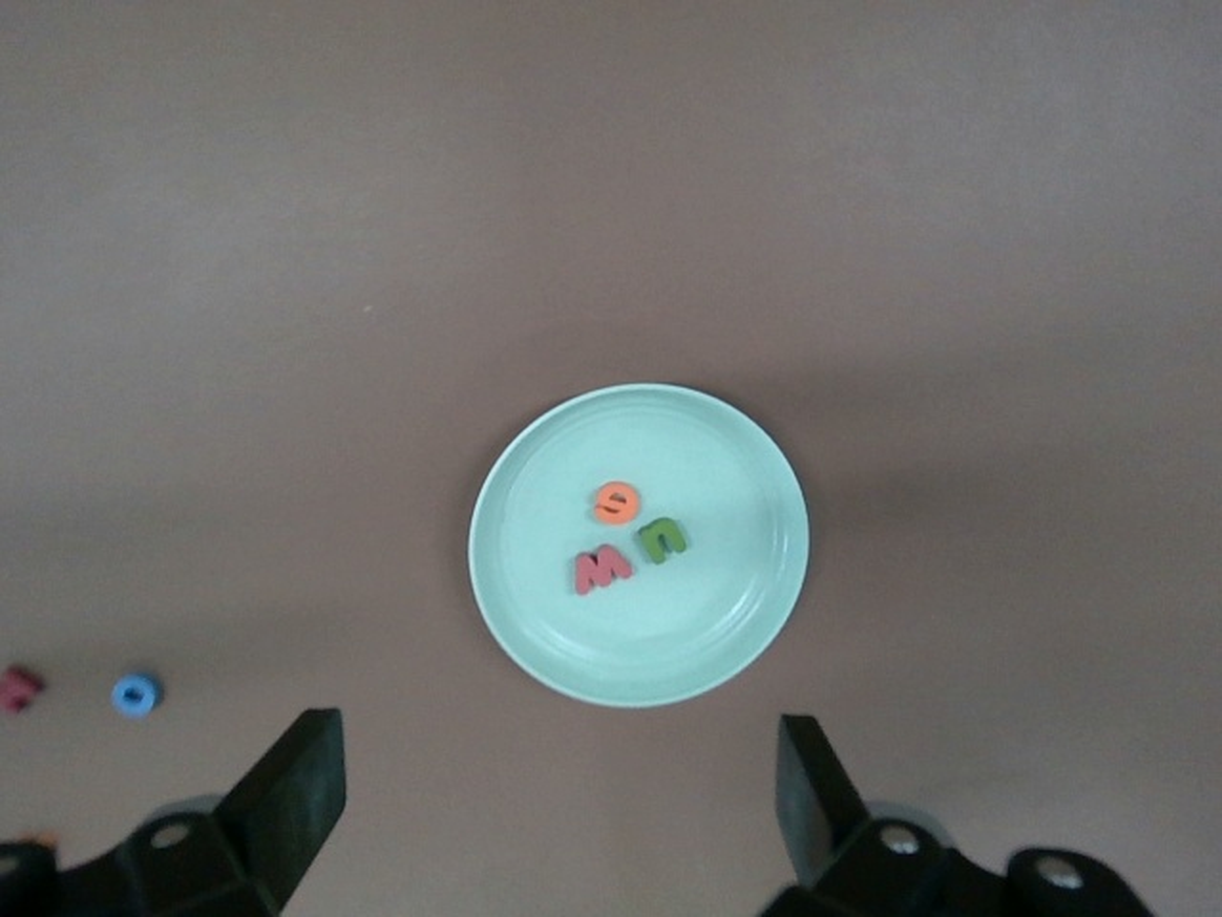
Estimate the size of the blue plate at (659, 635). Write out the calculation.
Actual size: about 19.8 cm
Opposite edges: (470, 545), (808, 545)
Size in pixels = 808 - 470 = 338 px
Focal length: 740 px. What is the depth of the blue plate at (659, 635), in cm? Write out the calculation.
Distance = focal length * actual size / size in pixels = 740 * 19.8 / 338 = 43.3 cm
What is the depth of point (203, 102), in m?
0.379
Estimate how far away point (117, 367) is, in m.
0.408
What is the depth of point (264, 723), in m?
0.465
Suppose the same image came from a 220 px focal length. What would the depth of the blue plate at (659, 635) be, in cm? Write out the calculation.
Distance = focal length * actual size / size in pixels = 220 * 19.8 / 338 = 12.9 cm
